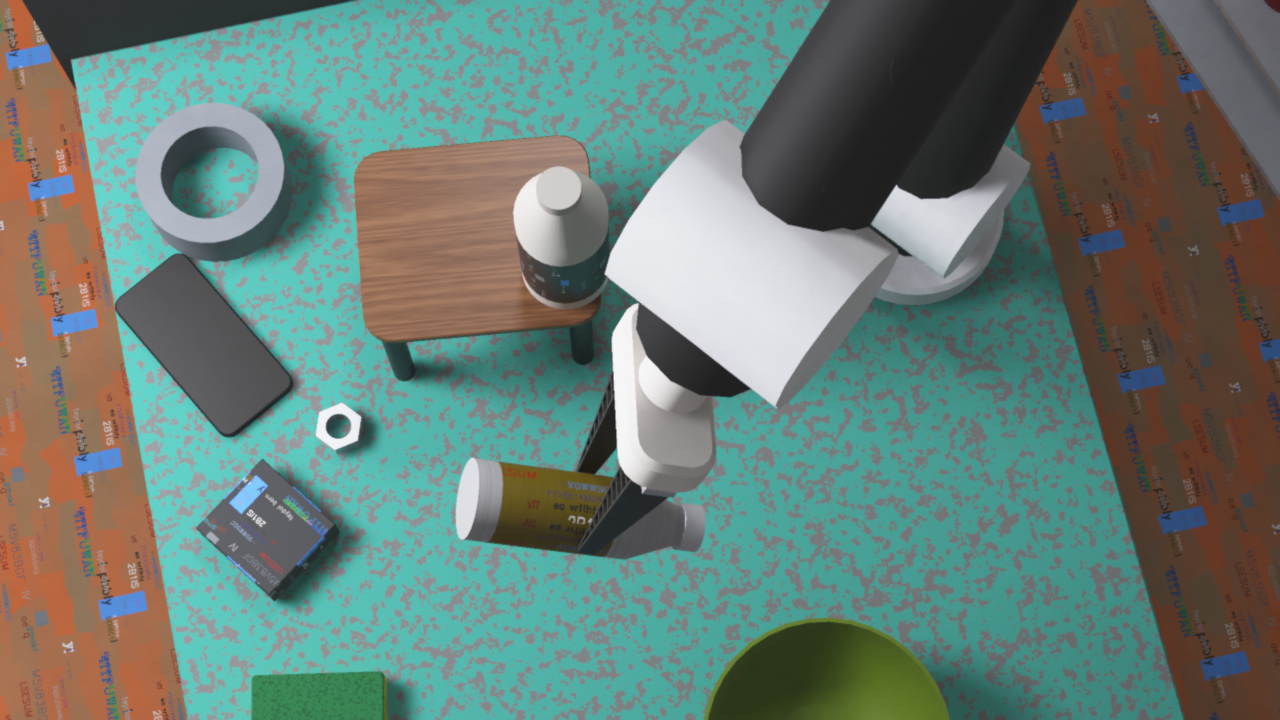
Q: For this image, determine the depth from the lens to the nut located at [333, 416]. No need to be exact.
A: 1.9 m
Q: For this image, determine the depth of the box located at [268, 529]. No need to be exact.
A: 1.8 m
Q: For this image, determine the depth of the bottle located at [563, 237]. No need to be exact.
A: 1.6 m
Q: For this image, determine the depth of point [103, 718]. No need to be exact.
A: 2.5 m
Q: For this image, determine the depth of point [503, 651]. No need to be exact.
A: 1.8 m
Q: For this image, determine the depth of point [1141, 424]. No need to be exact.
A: 2.6 m
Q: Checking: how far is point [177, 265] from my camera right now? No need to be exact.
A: 1.9 m
